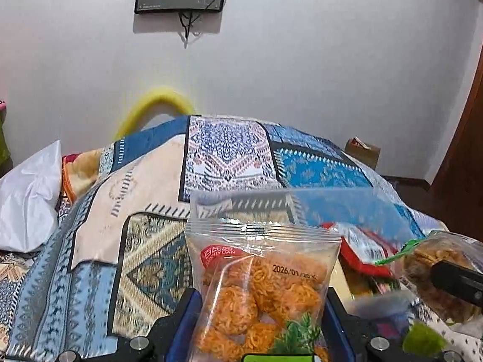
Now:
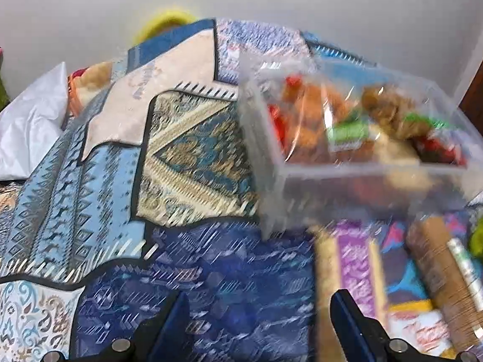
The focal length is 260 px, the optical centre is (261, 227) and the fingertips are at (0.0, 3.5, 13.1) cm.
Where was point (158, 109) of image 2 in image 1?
[130, 231]
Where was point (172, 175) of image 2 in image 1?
[140, 296]
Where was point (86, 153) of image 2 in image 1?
[74, 263]
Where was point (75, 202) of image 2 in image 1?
[66, 306]
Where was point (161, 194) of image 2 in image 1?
[131, 312]
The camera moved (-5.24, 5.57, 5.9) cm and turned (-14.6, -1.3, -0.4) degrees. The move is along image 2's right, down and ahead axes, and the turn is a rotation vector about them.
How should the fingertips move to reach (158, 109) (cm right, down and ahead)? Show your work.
Same point in image 1: (130, 231)
Lens distortion: too large to triangulate
Depth ≈ 25.0 cm
Right of the camera ≈ -11.4 cm
Down from the camera ≈ -13.1 cm
Offset = (right, down, depth) - fingertips = (-11.4, -13.1, 25.0) - (0.0, 3.5, 13.1) = (-11.4, -16.6, 11.9) cm
Between the fingers? no
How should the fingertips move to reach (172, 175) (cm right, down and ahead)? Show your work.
Same point in image 1: (140, 296)
Lens distortion: too large to triangulate
Depth ≈ 22.6 cm
Right of the camera ≈ -8.2 cm
Down from the camera ≈ -4.8 cm
Offset = (right, down, depth) - fingertips = (-8.2, -4.8, 22.6) - (0.0, 3.5, 13.1) = (-8.2, -8.3, 9.5) cm
Between the fingers? no
